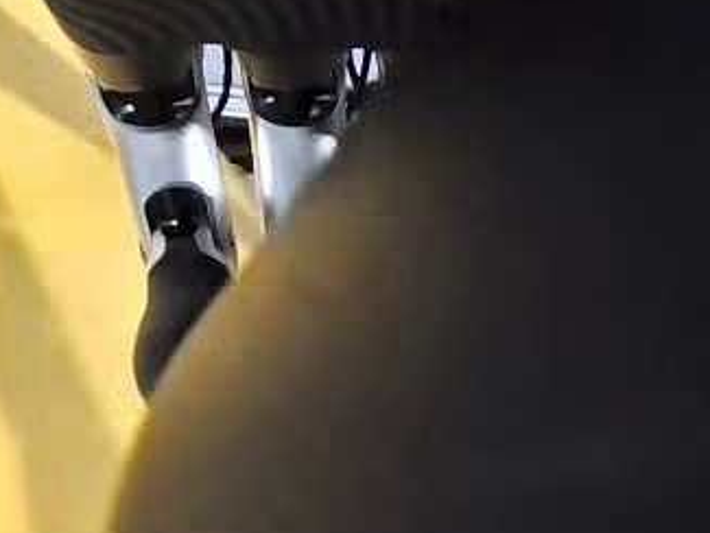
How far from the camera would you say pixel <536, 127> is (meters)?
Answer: Somewhere near 0.049 meters.
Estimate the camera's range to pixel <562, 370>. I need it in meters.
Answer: Pixel <562, 370> sits about 0.043 meters away.
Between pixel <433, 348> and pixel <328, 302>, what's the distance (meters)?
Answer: About 0.010 meters, straight-line.
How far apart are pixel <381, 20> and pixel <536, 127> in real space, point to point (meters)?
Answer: Close to 0.042 meters.
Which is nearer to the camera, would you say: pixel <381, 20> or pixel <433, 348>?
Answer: Looks like pixel <433, 348>.
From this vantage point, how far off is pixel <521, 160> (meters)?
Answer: It's about 0.049 meters away.
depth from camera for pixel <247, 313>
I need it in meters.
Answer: Roughly 0.061 meters.
